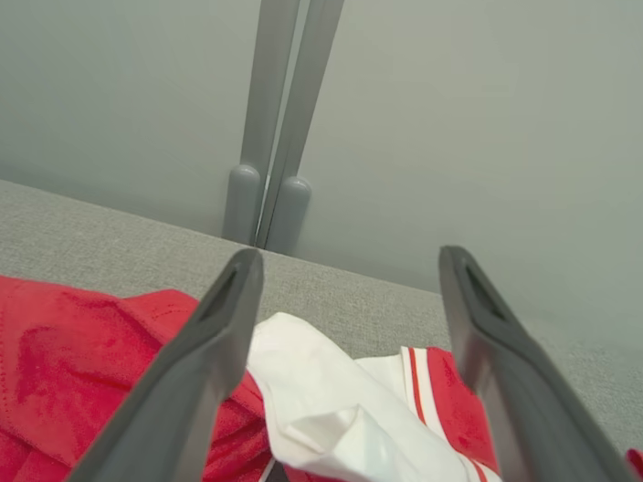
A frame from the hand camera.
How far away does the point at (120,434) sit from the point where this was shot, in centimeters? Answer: Roughly 6 cm.
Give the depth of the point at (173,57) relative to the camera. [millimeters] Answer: Looks like 490 mm.
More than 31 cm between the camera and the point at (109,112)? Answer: yep
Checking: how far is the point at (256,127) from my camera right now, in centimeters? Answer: The point at (256,127) sits about 54 cm away.
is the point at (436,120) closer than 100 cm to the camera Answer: yep
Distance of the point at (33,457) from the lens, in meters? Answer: Close to 0.18 m.
